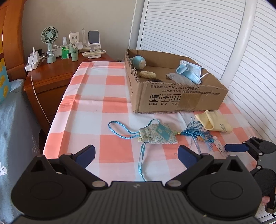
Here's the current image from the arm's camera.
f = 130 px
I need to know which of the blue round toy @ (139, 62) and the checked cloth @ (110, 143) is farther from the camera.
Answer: the blue round toy
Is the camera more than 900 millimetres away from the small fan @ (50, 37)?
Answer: no
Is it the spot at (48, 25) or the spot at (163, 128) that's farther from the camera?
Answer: the spot at (48, 25)
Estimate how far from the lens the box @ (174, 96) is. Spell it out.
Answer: two hundred fifty-nine millimetres
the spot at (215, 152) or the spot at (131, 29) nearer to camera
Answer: the spot at (215, 152)
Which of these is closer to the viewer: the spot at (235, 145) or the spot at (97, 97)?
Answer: the spot at (235, 145)
